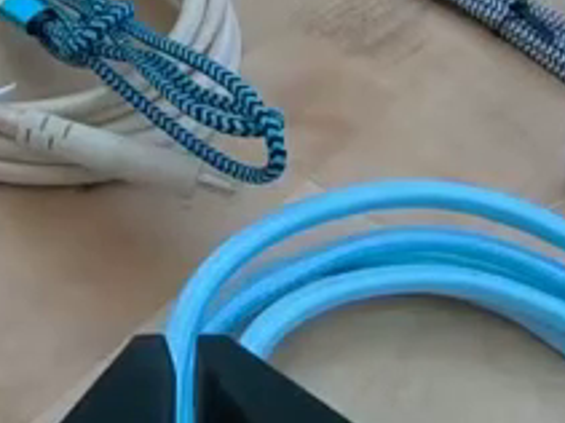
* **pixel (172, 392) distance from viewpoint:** 8.9 cm
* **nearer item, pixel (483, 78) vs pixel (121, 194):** pixel (121, 194)
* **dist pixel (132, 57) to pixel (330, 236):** 6.8 cm
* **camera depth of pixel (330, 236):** 22.9 cm
